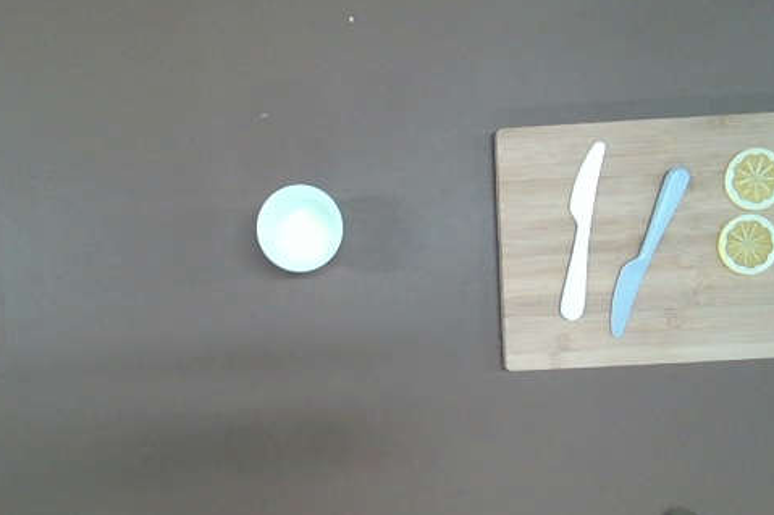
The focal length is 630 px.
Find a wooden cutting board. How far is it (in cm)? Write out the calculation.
Position in the image: (666, 239)
Edges: (666, 118), (678, 363)
Span in the image = sqrt((678 - 666)^2 + (363 - 118)^2) = 245 px
True span ≈ 24.1 cm
Depth = focal length * true span / span in the image = 630 * 24.1 / 245 = 62.0 cm
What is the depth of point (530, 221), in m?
0.614
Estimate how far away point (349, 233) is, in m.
0.633
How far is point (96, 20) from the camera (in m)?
0.624
